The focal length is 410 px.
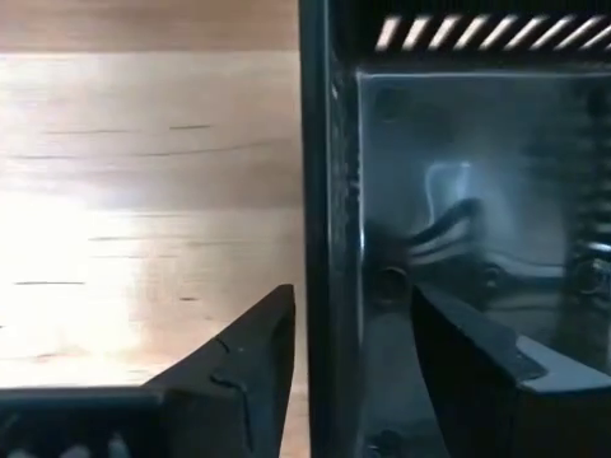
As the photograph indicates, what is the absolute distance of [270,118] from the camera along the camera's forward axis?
0.392ft

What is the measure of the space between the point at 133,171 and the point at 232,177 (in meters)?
0.029

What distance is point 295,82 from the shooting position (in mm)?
118

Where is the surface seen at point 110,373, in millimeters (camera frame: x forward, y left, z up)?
(129, 61, -45)

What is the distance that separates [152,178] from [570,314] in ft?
0.446

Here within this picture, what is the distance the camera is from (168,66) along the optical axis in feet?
0.385

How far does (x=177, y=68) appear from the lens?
11.7 centimetres

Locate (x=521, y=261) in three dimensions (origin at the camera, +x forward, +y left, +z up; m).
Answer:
(0.126, -0.067, -0.010)

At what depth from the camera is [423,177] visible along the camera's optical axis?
122 mm

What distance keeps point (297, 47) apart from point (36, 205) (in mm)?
89

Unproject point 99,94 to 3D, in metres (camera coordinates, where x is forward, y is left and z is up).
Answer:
(0.118, 0.058, 0.038)

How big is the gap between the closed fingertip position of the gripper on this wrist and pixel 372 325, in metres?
0.023

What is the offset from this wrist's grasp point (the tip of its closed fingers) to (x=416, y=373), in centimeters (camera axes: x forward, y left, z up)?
(2.1, -2.1, -2.7)

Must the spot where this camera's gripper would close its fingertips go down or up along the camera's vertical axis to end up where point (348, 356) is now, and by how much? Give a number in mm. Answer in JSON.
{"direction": "down", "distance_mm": 21}

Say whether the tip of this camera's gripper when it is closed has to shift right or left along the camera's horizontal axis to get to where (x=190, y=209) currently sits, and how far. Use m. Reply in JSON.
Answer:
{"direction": "left", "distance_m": 0.048}

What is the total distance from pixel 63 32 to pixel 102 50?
12mm

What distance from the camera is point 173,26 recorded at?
0.380 ft

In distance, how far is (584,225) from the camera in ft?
0.408

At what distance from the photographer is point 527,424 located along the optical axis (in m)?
0.057

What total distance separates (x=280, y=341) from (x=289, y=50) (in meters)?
0.082

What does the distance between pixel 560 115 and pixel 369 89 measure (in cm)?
5.8

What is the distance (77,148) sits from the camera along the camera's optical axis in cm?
12.0
